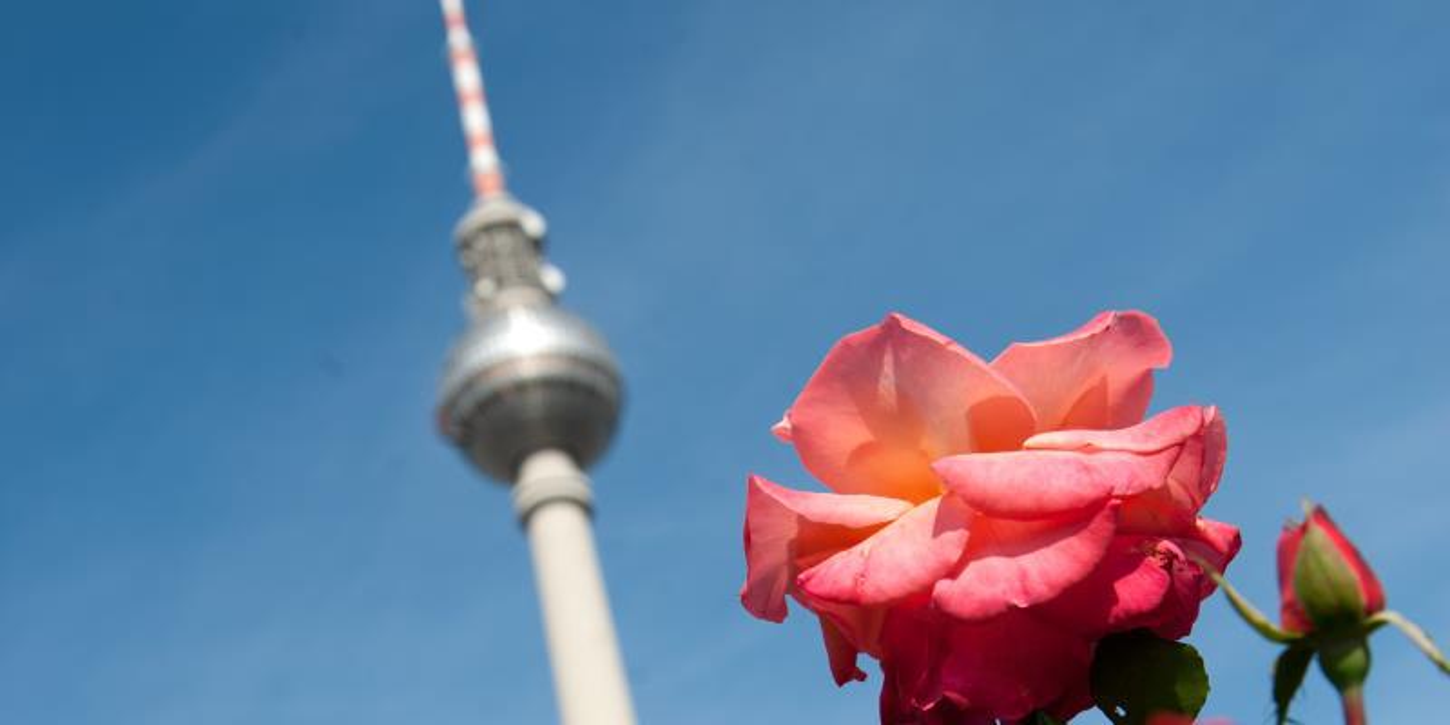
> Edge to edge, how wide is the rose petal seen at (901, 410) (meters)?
0.055 m
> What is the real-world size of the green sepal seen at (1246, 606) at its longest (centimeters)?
2.7 cm
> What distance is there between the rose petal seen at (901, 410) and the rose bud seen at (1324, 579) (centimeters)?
15.5 cm
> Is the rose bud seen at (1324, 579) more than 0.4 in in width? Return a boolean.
true
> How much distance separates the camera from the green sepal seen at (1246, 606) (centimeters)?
62.5 cm
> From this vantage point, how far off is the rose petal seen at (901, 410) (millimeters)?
745 mm
